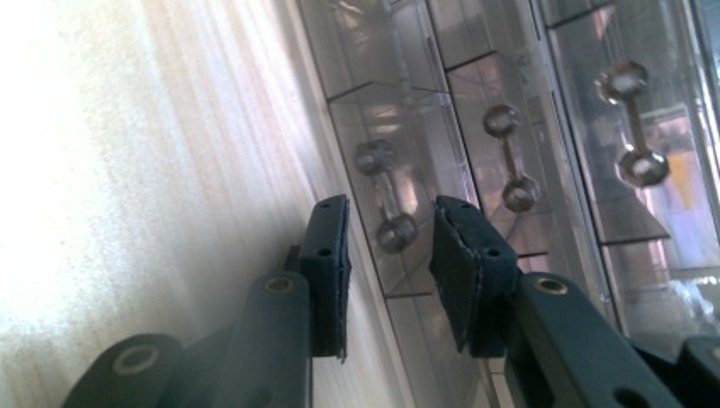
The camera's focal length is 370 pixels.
[request] How long would a straight line from the surface at (x=410, y=337) to the surface at (x=257, y=216) be? Answer in cm. No need to be exact. Use a full sentence.
[reply] A straight line from the surface at (x=410, y=337) to the surface at (x=257, y=216) would be 8 cm long.
[request] Tell me if the surface at (x=31, y=303) is beyond 8 cm from the camera.
[reply] no
[request] camera to the surface at (x=410, y=337) distance pls
Answer in cm. No need to be exact. Use a full sentence.
[reply] The distance between the lens and the surface at (x=410, y=337) is 14 cm.
[request] Seen from the camera, which is farther off, the surface at (x=627, y=293) or the surface at (x=230, y=238)? Use a full sentence.
[reply] Out of the surface at (x=627, y=293) and the surface at (x=230, y=238), the one further from the camera is the surface at (x=627, y=293).
